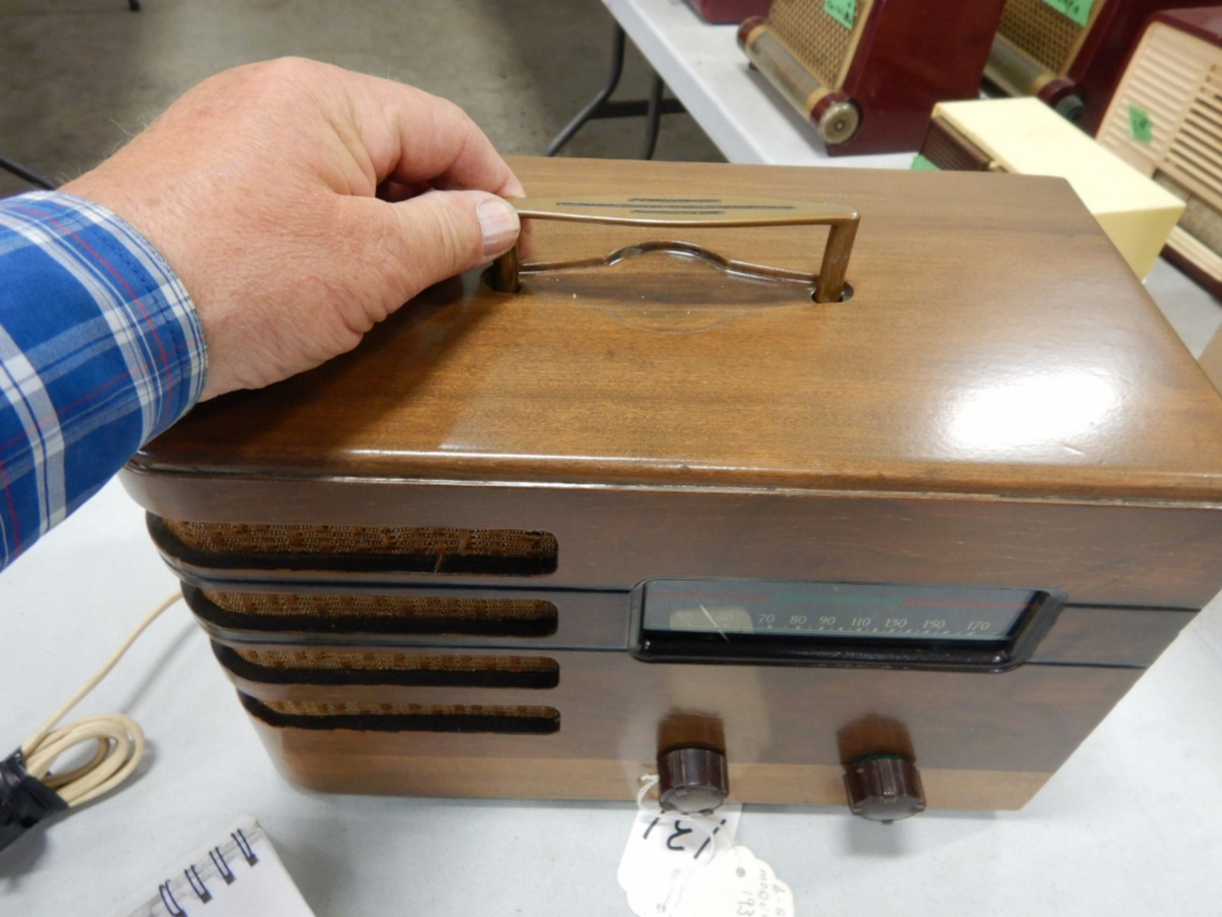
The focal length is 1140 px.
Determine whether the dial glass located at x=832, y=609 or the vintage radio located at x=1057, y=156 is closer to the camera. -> the dial glass
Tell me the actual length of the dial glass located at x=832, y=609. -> 12.2 cm
